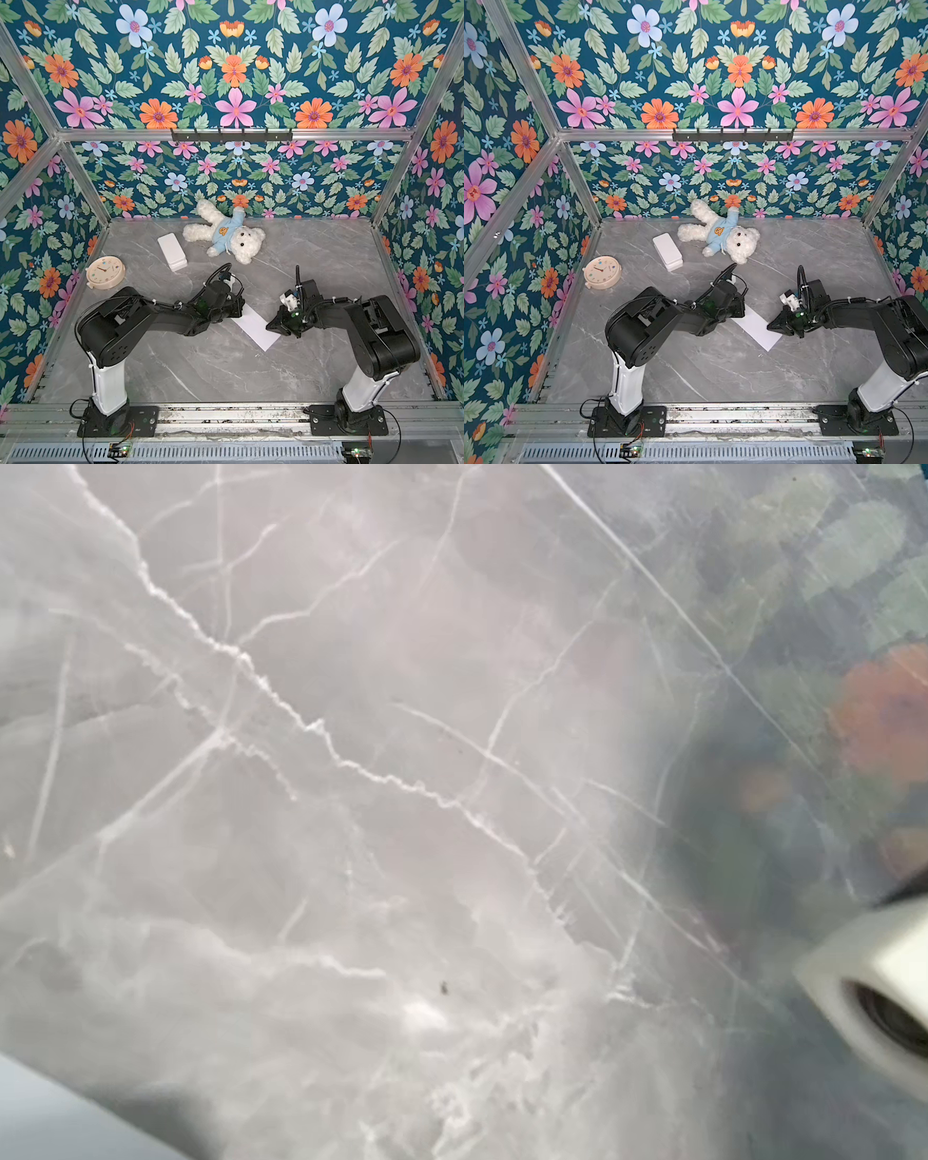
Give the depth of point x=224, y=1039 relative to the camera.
10.1 cm.
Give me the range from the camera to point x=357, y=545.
14.9 cm.
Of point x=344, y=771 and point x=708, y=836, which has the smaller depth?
Point x=344, y=771.
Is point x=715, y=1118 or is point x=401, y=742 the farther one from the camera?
Point x=715, y=1118.
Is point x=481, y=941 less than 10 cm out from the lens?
No.
